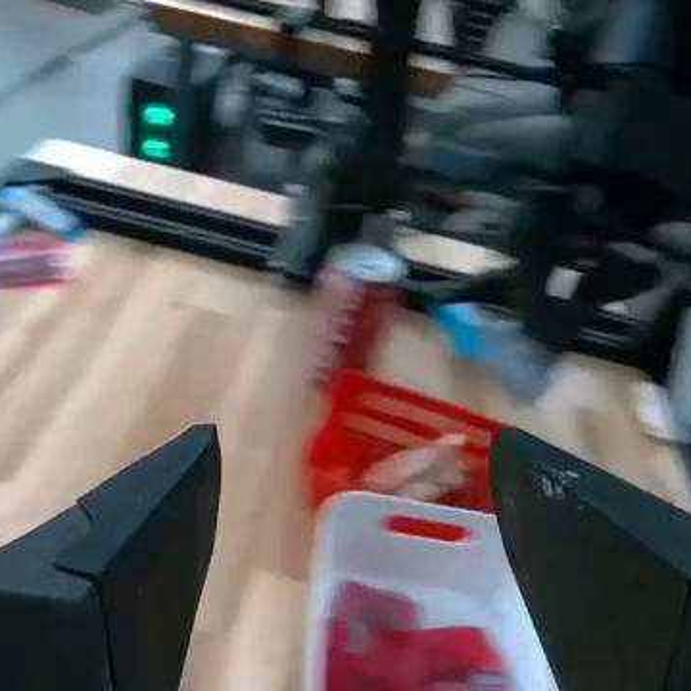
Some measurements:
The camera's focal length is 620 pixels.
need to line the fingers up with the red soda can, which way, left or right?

right

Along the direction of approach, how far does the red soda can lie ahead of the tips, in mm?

382

